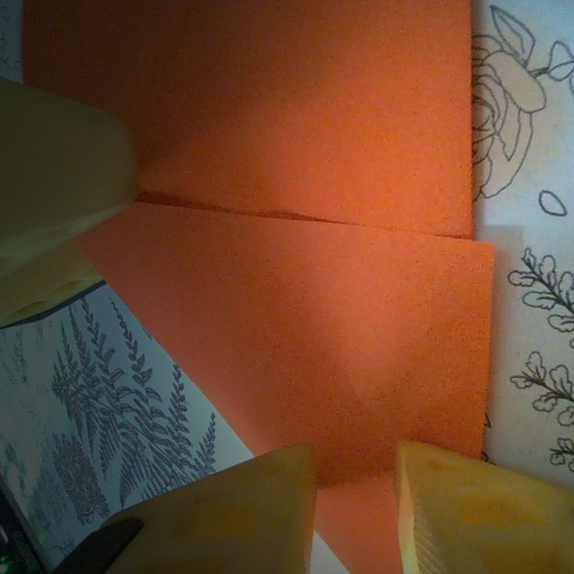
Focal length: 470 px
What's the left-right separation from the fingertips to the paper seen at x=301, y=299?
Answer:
1.1 centimetres left
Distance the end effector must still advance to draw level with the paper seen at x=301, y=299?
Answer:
~1.5 centimetres
